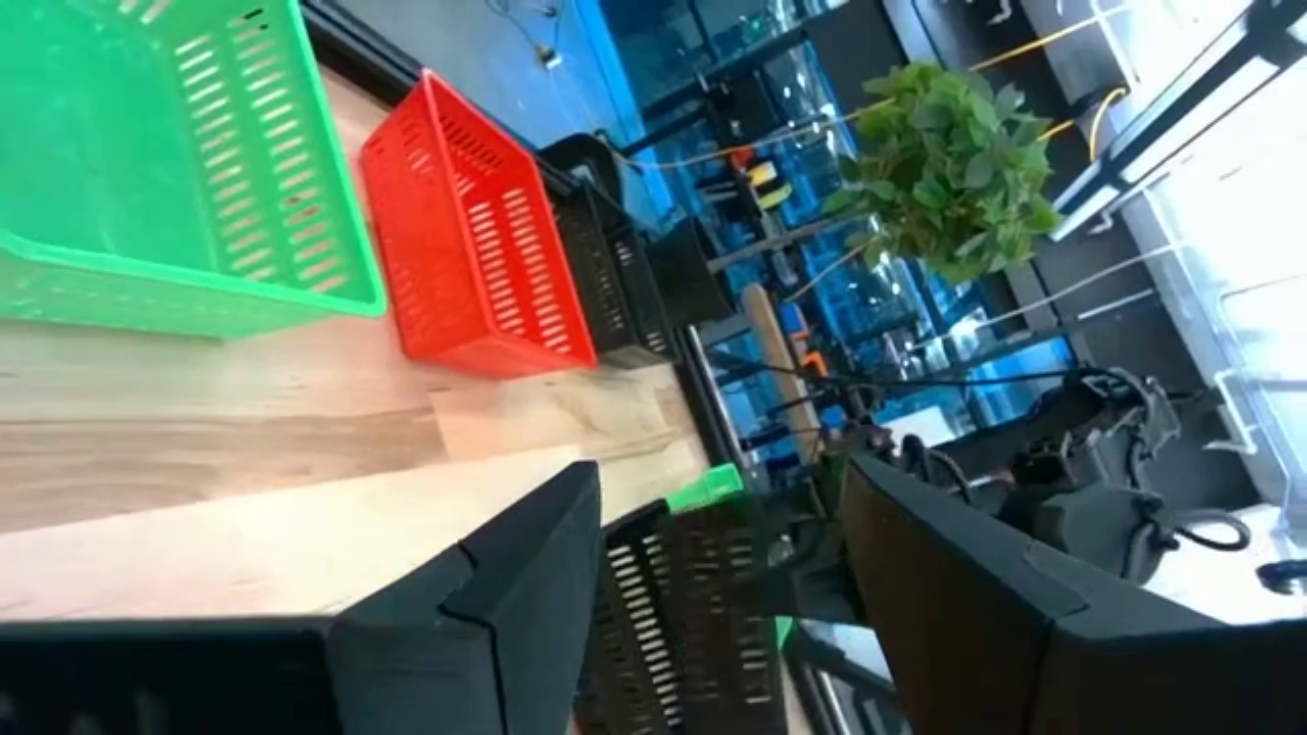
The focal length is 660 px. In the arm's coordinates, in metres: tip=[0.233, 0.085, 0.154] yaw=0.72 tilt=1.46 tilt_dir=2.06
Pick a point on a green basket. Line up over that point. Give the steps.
Green basket: pixel (184, 231)
Spot straight below the gripper: (30, 727)
Error right in the image ≈ -0.068 m (as if seen from straight overhead; perspective puts the point's pixel right of the landing spot)
Error up in the image ≈ 0.144 m
Image right, in the arm's axes = (cos(yaw), sin(yaw)) = (cos(0.72), sin(0.72)) = (0.752, 0.659)
Image up, in the arm's axes = (-sin(yaw), cos(yaw)) = (-0.659, 0.752)
Move = error right × image right + error up × image up = -0.068 × (0.752, 0.659) + 0.144 × (-0.659, 0.752) = (-0.146, 0.063) m
Target = tip + move = (0.233, 0.085) + (-0.146, 0.063) = (0.087, 0.148) m
Length of the move = √((-0.146)² + 0.063²) = 0.159 m
Lined up before the move (within 0.02 m)? 0.159 ≥ 0.02, so no
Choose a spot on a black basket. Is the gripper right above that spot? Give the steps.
Black basket: pixel (597, 227)
Spot straight below the gripper: (30, 727)
Error right in the image ≈ 0.083 m
Error up in the image ≈ 0.418 m
Image right, in the arm's axes = (cos(yaw), sin(yaw)) = (cos(0.72), sin(0.72)) = (0.752, 0.659)
Image up, in the arm's axes = (-sin(yaw), cos(yaw)) = (-0.659, 0.752)
Move = error right × image right + error up × image up = 0.083 × (0.752, 0.659) + 0.418 × (-0.659, 0.752) = (-0.213, 0.369) m
Target = tip + move = (0.233, 0.085) + (-0.213, 0.369) = (0.020, 0.454) m
Length of the move = √((-0.213)² + 0.369²) = 0.426 m
Lined up (within 0.02 m)? 0.426 ≥ 0.02, so no
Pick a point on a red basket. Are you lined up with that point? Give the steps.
Red basket: pixel (482, 292)
Spot straight below the gripper: (30, 727)
Error right in the image ≈ 0.018 m
Error up in the image ≈ 0.197 m
Image right, in the arm's axes = (cos(yaw), sin(yaw)) = (cos(0.72), sin(0.72)) = (0.752, 0.659)
Image up, in the arm's axes = (-sin(yaw), cos(yaw)) = (-0.659, 0.752)
Move = error right × image right + error up × image up = 0.018 × (0.752, 0.659) + 0.197 × (-0.659, 0.752) = (-0.116, 0.160) m
Target = tip + move = (0.233, 0.085) + (-0.116, 0.160) = (0.117, 0.245) m
Length of the move = √((-0.116)² + 0.160²) = 0.198 m
Lined up (within 0.02 m)? 0.198 ≥ 0.02, so no
